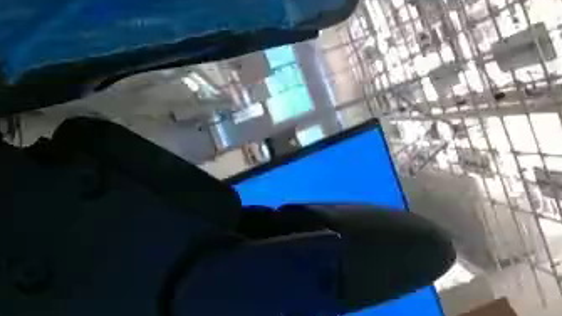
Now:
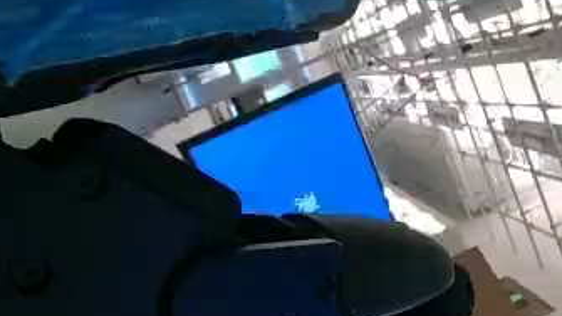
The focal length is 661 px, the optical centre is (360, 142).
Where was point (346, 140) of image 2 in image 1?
[381, 184]
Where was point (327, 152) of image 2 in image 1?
[363, 195]
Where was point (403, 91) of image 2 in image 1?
[435, 138]
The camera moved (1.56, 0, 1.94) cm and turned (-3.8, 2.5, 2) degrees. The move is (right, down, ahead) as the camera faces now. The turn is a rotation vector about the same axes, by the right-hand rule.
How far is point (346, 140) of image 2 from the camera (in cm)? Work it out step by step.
Match in image 1: (381, 184)
Lens distortion: small
Corrected for the turn = (381, 184) rotated by (3.8, -2.5, -2) degrees = (353, 140)
Parallax in x = 353 − 346 = 7 px, too small to triangulate
Estimated depth ≈ 145.5 cm
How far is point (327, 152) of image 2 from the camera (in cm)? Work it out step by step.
Match in image 1: (363, 195)
Lens distortion: small
Corrected for the turn = (363, 195) rotated by (3.8, -2.5, -2) degrees = (335, 151)
Parallax in x = 335 − 327 = 8 px, too small to triangulate
Estimated depth ≈ 145.2 cm
